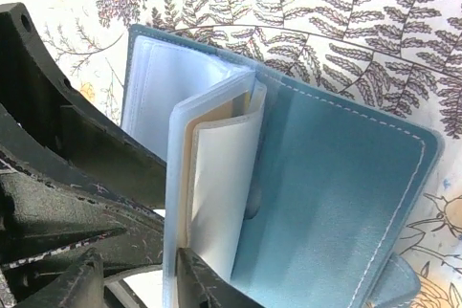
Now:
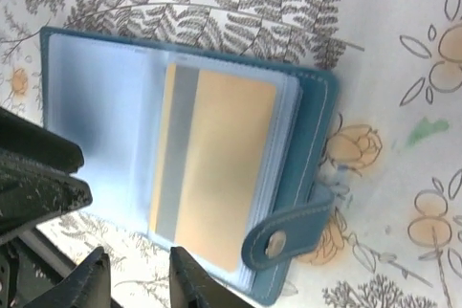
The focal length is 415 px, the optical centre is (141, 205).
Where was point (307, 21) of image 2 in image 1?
[436, 58]
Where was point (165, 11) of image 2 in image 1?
[254, 34]
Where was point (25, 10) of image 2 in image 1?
[97, 22]
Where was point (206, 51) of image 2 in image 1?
[300, 81]
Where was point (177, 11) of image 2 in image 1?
[267, 35]
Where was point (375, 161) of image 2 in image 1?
out of view
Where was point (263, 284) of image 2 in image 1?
out of view
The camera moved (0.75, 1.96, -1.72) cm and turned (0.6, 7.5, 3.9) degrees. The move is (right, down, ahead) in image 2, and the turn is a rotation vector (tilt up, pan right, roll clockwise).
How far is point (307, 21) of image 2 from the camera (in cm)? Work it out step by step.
Same point in image 1: (436, 58)
Lens distortion: too large to triangulate
Depth ≈ 15.1 cm
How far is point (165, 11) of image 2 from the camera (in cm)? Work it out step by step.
Same point in image 1: (254, 34)
Lens distortion: small
Corrected for the turn = (254, 34) rotated by (-0.6, -7.5, -3.9) degrees = (186, 38)
Parallax in y = 38 - 11 = 27 px
Pixels from centre = 38 - 205 = -167 px
Depth = (focal length * move down - pixels from centre * move ahead) / parallax = (415 * 1.96 - (-167) * (-1.72)) / 27 = (813.4 - 287.24) / 27 = 526.16 / 27 = 19.5 cm
